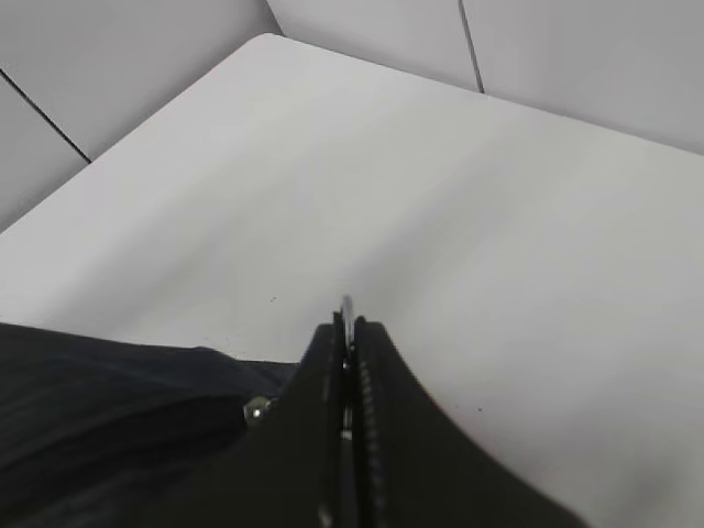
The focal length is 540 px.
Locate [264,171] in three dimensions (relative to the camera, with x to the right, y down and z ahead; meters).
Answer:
(-0.087, -0.070, 0.522)

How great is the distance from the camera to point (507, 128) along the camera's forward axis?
41.5 centimetres

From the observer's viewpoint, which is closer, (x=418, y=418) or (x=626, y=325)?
(x=418, y=418)

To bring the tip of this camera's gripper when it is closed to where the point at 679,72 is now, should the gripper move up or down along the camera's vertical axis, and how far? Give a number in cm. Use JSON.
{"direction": "up", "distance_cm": 12.1}

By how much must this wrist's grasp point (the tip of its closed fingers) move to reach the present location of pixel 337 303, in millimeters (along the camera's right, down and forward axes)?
(-11, 16, 252)

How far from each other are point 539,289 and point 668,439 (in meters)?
0.101

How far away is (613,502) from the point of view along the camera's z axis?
0.233 meters

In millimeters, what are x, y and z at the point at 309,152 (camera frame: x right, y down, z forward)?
(-43, -86, 510)

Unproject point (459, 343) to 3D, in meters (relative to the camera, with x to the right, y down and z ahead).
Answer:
(0.060, 0.058, 0.313)

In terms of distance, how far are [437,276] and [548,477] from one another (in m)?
0.138

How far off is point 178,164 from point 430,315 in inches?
15.31

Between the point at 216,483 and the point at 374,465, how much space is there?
19mm

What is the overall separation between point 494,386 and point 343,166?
249mm

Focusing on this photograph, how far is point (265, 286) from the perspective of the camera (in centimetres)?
41.4

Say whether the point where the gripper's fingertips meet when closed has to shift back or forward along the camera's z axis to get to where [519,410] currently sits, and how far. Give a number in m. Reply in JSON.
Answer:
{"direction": "forward", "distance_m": 0.153}

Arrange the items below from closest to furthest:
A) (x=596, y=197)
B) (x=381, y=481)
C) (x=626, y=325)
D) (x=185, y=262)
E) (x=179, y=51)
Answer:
(x=381, y=481), (x=626, y=325), (x=596, y=197), (x=185, y=262), (x=179, y=51)

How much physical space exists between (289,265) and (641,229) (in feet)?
0.792

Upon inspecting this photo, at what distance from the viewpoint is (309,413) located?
0.081 m

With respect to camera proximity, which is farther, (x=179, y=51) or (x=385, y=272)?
(x=179, y=51)

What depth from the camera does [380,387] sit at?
8.8cm

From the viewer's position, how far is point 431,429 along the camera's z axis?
7.7 centimetres

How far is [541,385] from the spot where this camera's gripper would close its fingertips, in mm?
190

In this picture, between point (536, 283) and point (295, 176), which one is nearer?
point (536, 283)

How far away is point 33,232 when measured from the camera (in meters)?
0.645

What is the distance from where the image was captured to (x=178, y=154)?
61.9 centimetres

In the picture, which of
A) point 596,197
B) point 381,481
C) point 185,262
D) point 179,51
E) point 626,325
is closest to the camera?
point 381,481

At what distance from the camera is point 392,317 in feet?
1.135
